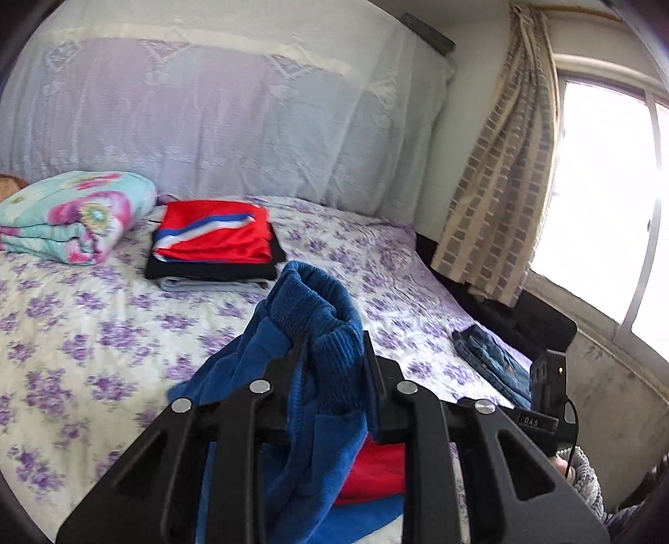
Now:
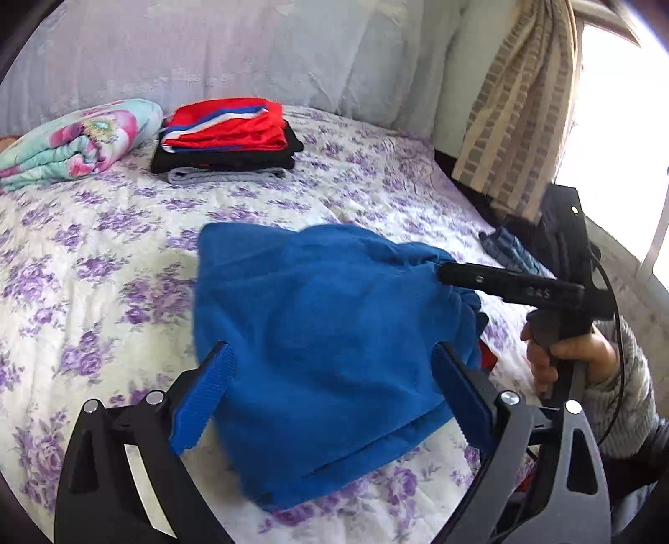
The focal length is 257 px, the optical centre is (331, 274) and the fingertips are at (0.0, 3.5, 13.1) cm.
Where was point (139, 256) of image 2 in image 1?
[144, 384]
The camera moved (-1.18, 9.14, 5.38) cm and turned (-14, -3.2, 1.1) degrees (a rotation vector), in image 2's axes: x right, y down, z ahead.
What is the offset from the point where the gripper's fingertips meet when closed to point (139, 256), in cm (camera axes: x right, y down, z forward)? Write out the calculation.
Match in image 1: (144, 384)
Lens distortion: too large to triangulate
Estimated depth ≈ 20.1 cm
Right of the camera ≈ -19.0 cm
Down from the camera ≈ -1.8 cm
From the fingertips = (right, down, depth) - fingertips = (-19.0, -1.8, 20.1) - (0.0, 3.5, 13.1) = (-19.0, -5.3, 7.0) cm
Between the fingers? no
